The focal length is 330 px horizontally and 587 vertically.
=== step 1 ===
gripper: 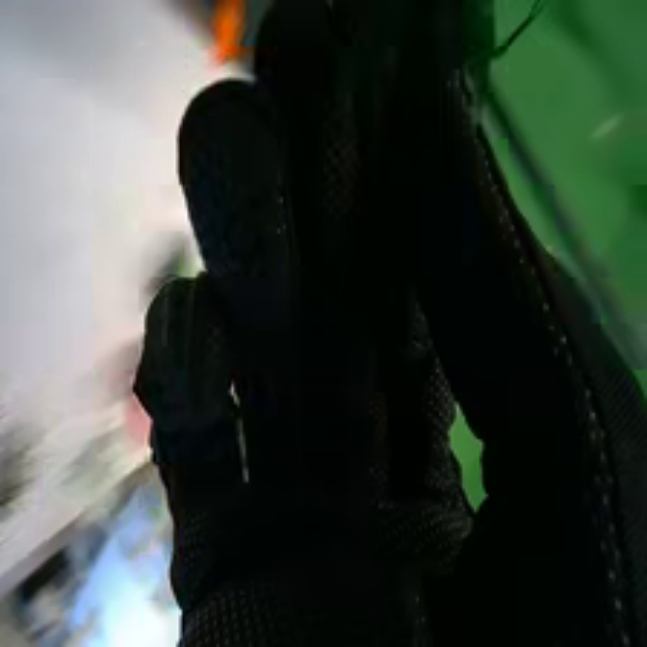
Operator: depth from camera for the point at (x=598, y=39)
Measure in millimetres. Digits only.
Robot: 1041
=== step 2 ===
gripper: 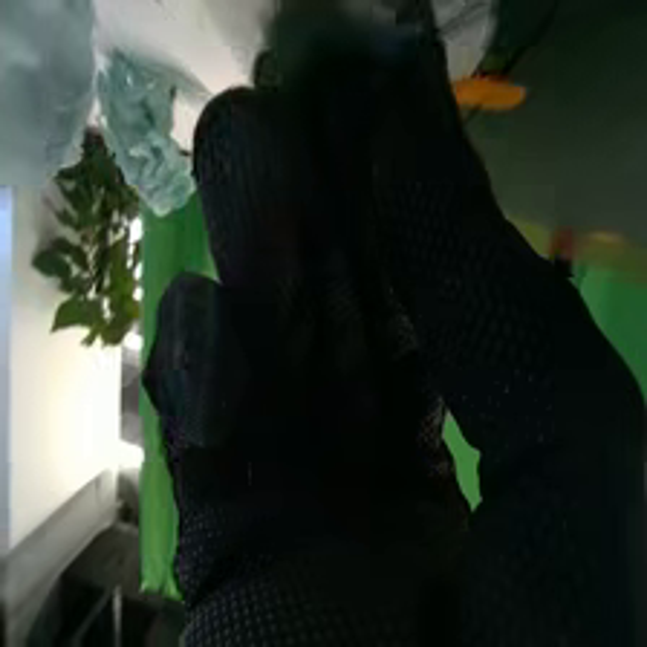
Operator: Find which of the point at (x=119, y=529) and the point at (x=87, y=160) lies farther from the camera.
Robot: point at (x=119, y=529)
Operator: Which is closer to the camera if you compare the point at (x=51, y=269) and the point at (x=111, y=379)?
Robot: point at (x=51, y=269)
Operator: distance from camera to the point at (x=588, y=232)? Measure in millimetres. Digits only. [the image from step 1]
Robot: 1050
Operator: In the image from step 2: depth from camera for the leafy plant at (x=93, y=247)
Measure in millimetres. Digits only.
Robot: 2475
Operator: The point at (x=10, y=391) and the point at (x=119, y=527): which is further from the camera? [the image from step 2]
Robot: point at (x=119, y=527)
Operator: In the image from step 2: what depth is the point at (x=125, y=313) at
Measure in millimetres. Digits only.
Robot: 2675
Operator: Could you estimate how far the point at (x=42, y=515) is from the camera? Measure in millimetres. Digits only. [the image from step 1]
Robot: 275
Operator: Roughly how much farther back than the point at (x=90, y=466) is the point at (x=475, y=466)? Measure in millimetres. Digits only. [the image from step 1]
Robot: 878
